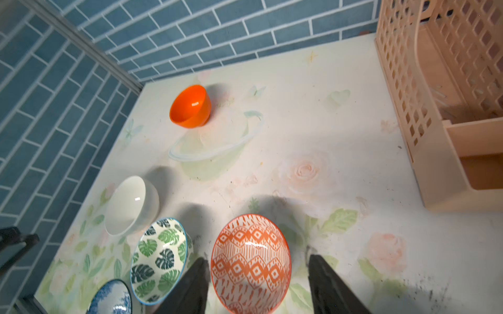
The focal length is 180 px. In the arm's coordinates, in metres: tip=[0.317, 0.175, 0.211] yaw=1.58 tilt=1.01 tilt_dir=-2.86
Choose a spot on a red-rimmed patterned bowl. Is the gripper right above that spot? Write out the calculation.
Red-rimmed patterned bowl: at (250, 255)
Where the gripper would land: (308, 263)
Error right in the image ≈ -0.088 m
Error up in the image ≈ 0.009 m
Image right, in the arm's axes = (cos(yaw), sin(yaw)) = (cos(1.58), sin(1.58)) = (-0.009, 1.000)
Image up, in the arm's axes = (-sin(yaw), cos(yaw)) = (-1.000, -0.009)
Move = error right × image right + error up × image up = -0.088 × (-0.009, 1.000) + 0.009 × (-1.000, -0.009) = (-0.008, -0.088) m
Goal = tip + move = (0.317, 0.175) + (-0.008, -0.088) = (0.309, 0.087) m
Distance to move = √((-0.008)² + (-0.088)²) = 0.088 m
Lined up (within 0.02 m)? 0.088 ≥ 0.02, so no
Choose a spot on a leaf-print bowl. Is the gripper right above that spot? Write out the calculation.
Leaf-print bowl: at (165, 249)
Where the gripper would land: (308, 263)
Error right in the image ≈ -0.270 m
Error up in the image ≈ 0.019 m
Image right, in the arm's axes = (cos(yaw), sin(yaw)) = (cos(1.58), sin(1.58)) = (-0.009, 1.000)
Image up, in the arm's axes = (-sin(yaw), cos(yaw)) = (-1.000, -0.009)
Move = error right × image right + error up × image up = -0.270 × (-0.009, 1.000) + 0.019 × (-1.000, -0.009) = (-0.017, -0.270) m
Goal = tip + move = (0.317, 0.175) + (-0.017, -0.270) = (0.300, -0.095) m
Distance to move = √((-0.017)² + (-0.270)²) = 0.271 m
Lined up (within 0.02 m)? 0.271 ≥ 0.02, so no
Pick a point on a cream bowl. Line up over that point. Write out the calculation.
Cream bowl: at (135, 206)
Where the gripper would land: (308, 263)
Error right in the image ≈ -0.379 m
Error up in the image ≈ 0.105 m
Image right, in the arm's axes = (cos(yaw), sin(yaw)) = (cos(1.58), sin(1.58)) = (-0.009, 1.000)
Image up, in the arm's axes = (-sin(yaw), cos(yaw)) = (-1.000, -0.009)
Move = error right × image right + error up × image up = -0.379 × (-0.009, 1.000) + 0.105 × (-1.000, -0.009) = (-0.102, -0.380) m
Goal = tip + move = (0.317, 0.175) + (-0.102, -0.380) = (0.215, -0.205) m
Distance to move = √((-0.102)² + (-0.380)²) = 0.393 m
Lined up before the move (within 0.02 m)? 0.393 ≥ 0.02, so no
